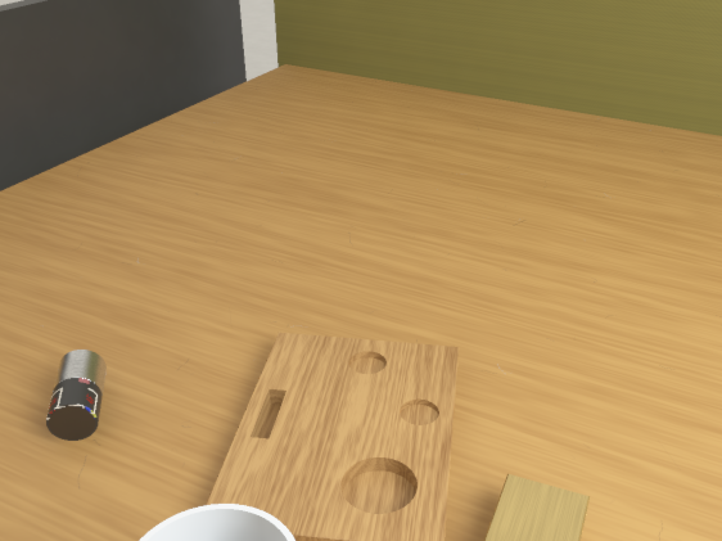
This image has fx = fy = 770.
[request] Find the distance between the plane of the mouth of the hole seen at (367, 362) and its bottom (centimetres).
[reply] About 0.5 centimeters.
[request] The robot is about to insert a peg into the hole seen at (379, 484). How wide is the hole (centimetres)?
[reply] About 3.8 centimeters.
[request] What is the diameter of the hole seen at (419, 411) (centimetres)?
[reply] About 2.2 centimeters.
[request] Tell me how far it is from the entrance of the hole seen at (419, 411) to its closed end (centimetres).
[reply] About 0.4 centimeters.
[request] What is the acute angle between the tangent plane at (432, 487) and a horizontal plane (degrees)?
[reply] About 0°.
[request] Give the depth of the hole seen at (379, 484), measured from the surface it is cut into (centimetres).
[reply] About 1.0 centimeters.
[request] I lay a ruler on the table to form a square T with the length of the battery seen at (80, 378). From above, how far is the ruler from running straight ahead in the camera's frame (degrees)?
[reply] About 80°.
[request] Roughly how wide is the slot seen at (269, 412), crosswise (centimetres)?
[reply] About 1.0 centimeters.
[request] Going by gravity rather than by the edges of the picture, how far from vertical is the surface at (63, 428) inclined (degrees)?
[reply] About 0°.
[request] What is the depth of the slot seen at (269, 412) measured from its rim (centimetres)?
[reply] About 1.1 centimeters.
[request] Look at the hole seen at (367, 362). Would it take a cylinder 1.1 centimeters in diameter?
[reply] Yes.
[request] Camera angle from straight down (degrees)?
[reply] About 60°.
